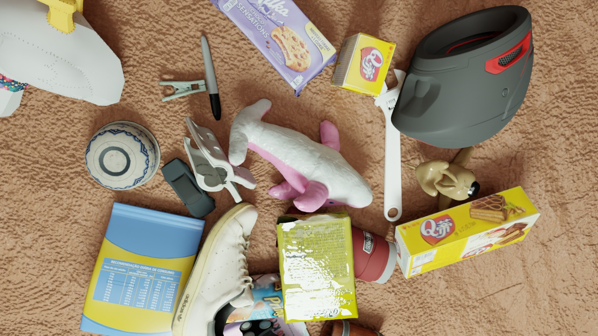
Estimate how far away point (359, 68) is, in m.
0.647
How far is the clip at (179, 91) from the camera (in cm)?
69.7
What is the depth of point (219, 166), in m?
0.642
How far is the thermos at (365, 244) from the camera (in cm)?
75.7
